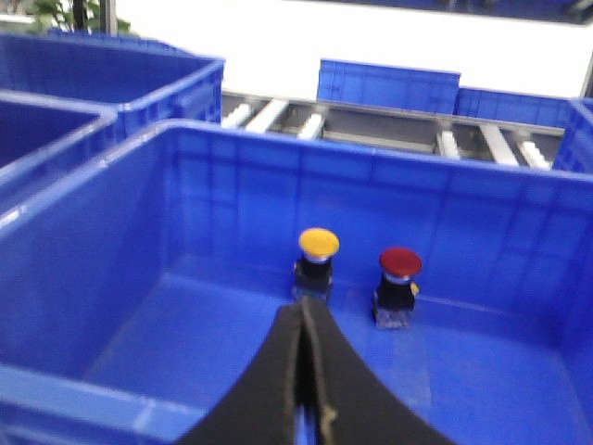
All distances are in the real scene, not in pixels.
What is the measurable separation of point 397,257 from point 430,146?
760 mm

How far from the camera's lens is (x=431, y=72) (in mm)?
1446

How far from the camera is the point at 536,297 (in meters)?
0.46

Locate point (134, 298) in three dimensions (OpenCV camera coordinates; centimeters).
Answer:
(-15.0, 8.2, 43.4)

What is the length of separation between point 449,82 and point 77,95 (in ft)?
3.61

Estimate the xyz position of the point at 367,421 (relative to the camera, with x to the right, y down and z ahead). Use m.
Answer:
(0.011, 0.030, 0.066)

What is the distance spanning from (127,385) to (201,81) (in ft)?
1.43

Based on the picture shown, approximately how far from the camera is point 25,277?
0.942 feet

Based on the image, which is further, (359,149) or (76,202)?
(359,149)

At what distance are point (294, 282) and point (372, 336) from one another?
9.1 centimetres

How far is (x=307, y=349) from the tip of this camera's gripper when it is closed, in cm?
2.5

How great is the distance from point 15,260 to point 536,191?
0.41 meters

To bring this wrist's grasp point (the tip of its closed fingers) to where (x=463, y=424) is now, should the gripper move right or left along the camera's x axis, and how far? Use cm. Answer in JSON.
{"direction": "right", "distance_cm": 13.2}

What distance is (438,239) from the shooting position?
452 mm

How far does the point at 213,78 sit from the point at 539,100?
1.30m

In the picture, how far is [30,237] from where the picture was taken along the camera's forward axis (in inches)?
11.34

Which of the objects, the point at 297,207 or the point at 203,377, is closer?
the point at 203,377

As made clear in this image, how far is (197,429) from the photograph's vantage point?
2.58 inches

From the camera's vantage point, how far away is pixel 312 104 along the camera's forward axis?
1128mm

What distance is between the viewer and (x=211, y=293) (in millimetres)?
474

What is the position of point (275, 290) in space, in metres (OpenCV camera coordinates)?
(-0.019, 0.083, 0.484)

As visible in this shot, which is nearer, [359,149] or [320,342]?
[320,342]

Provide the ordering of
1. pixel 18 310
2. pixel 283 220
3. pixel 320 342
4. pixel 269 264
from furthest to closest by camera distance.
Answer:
pixel 269 264 > pixel 283 220 > pixel 18 310 > pixel 320 342

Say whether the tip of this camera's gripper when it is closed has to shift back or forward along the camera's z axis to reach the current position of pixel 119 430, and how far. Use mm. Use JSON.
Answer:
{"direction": "forward", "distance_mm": 49}

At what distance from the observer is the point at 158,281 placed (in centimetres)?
47.9

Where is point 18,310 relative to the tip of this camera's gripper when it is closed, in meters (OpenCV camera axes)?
(-0.173, 0.029, 0.167)

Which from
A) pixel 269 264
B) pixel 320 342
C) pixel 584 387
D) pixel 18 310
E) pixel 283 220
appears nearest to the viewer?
pixel 320 342
